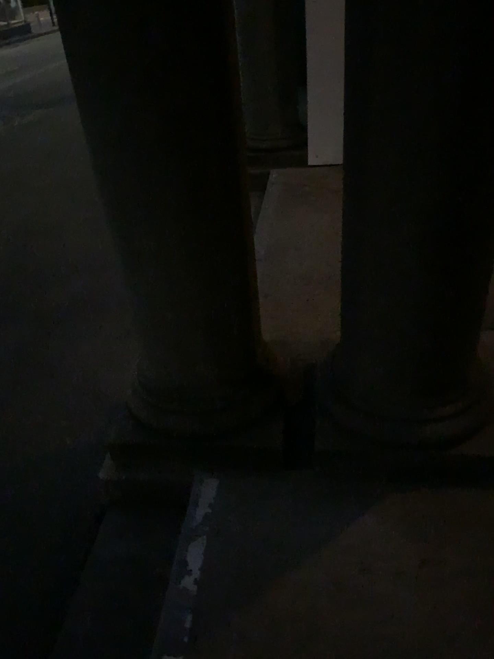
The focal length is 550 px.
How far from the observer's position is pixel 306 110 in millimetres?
4082

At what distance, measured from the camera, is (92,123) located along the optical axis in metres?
1.33

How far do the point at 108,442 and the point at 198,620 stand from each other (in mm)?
731

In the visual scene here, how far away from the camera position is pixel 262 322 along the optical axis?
243cm

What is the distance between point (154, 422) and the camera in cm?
178

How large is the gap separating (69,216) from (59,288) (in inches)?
49.7

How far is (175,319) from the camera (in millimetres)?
1564

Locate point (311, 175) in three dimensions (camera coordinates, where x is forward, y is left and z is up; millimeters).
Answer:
(3877, -465, 1047)

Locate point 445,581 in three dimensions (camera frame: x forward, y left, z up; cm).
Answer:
(139, -51, -66)

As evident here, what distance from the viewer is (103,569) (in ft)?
5.58

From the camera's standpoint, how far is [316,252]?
294cm

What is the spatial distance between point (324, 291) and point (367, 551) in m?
1.35

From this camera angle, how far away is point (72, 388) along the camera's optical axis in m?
2.51

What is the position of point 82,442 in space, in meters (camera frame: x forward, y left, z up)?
(2.20, 0.66, -0.49)

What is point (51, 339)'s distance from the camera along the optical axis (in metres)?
2.89

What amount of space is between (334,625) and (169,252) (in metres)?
1.02
